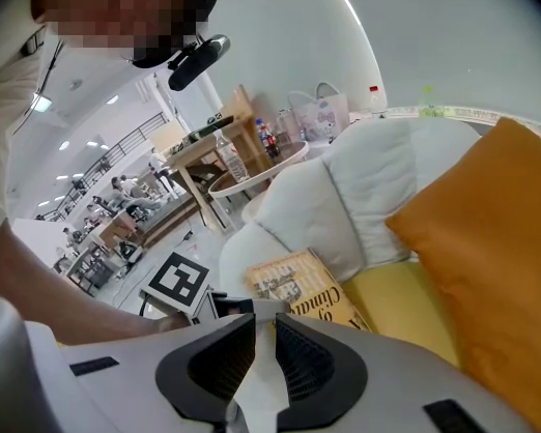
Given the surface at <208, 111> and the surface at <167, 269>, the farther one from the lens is the surface at <208, 111>.
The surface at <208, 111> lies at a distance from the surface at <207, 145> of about 1.174 m.
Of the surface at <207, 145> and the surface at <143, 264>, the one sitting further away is the surface at <143, 264>.
